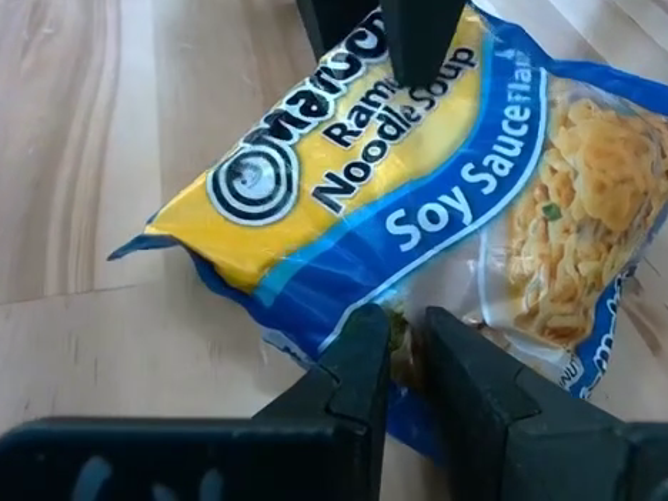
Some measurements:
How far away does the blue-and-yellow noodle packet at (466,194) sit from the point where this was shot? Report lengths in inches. 4 inches.
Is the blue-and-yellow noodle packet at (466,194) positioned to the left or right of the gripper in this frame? Right.
